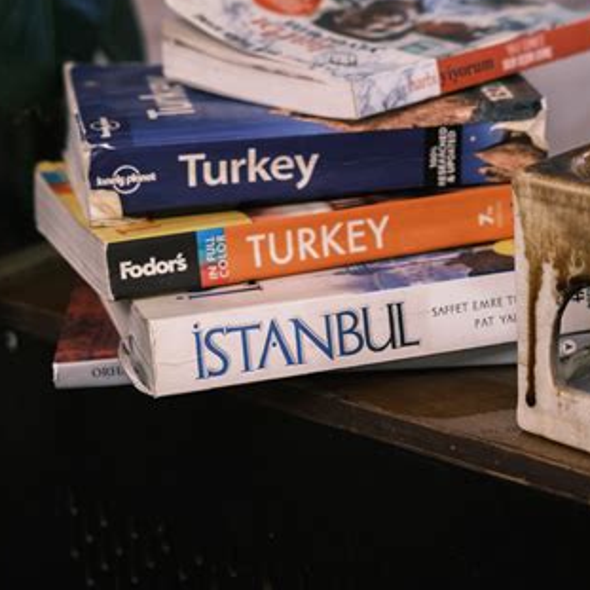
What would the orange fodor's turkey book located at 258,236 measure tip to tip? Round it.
close to 19 cm
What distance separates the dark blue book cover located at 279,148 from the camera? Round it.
117 cm.
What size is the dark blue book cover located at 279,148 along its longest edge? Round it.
20 cm end to end.
